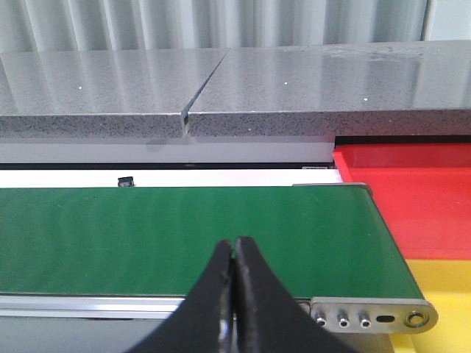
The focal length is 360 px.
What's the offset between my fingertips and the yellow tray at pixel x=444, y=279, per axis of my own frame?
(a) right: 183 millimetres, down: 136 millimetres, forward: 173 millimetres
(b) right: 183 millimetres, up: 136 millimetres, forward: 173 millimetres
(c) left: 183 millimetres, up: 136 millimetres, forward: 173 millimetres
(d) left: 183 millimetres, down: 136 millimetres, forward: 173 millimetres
a
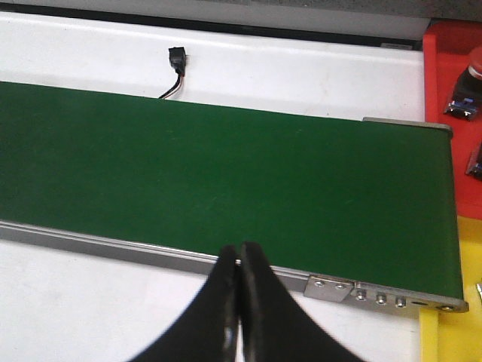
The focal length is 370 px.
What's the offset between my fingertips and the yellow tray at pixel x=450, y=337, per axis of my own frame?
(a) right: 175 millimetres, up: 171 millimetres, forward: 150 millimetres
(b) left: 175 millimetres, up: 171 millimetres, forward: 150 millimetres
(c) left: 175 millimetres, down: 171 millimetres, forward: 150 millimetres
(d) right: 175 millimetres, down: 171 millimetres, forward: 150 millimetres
d
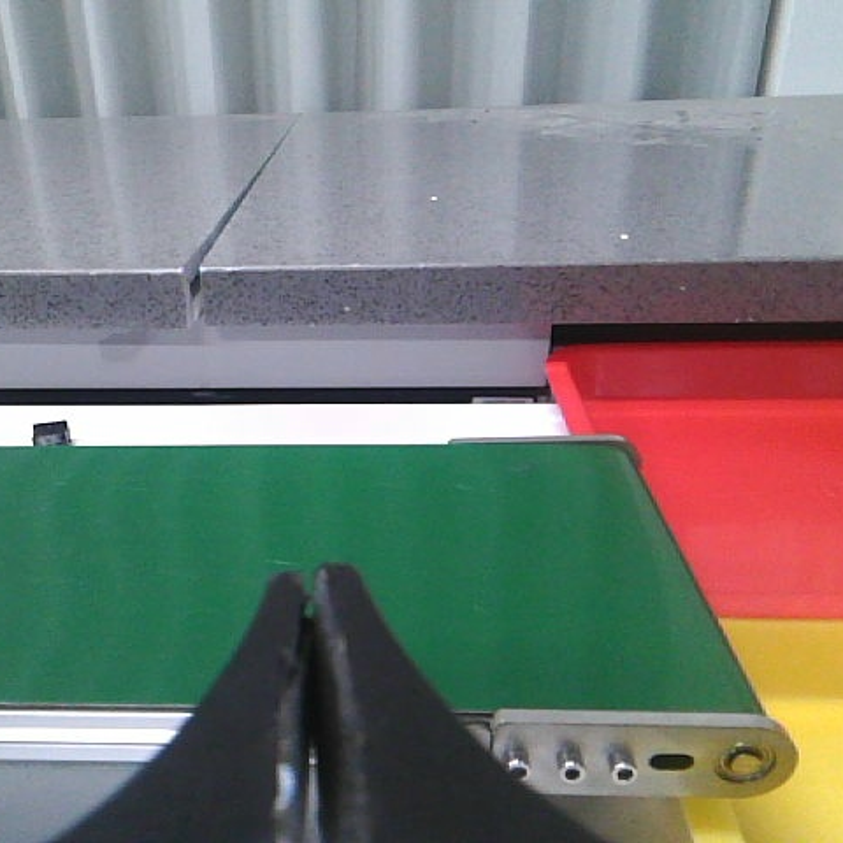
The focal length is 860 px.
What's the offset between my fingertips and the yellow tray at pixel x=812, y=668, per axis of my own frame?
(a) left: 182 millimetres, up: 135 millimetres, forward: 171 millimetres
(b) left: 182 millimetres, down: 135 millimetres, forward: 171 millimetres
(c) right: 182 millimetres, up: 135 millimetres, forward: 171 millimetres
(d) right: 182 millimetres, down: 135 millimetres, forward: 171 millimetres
d
